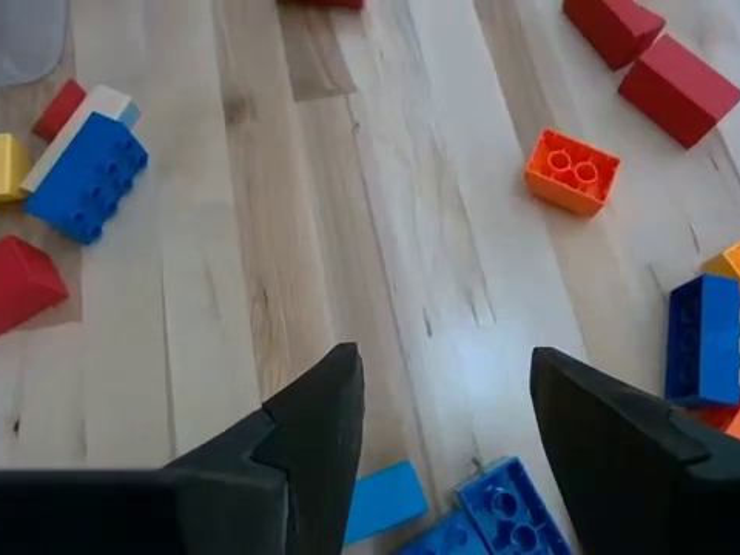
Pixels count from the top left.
### How much further along its pointing direction must the tool tip go to reach the level of the blue block? Tell me briefly.
Around 12.4 cm forward.

### how much do i slide the jaws over and up or down so they're lined up on the orange square brick
Tell me briefly.
That's 8.2 cm to the right and 1.3 cm up.

### Tell me whether the jaws would still fall short of the orange square brick once pushed 40 cm along their axis. Return a boolean.
False

### Should you shift left or right to be lined up with the blue block? Tell me briefly.
I'd say right.

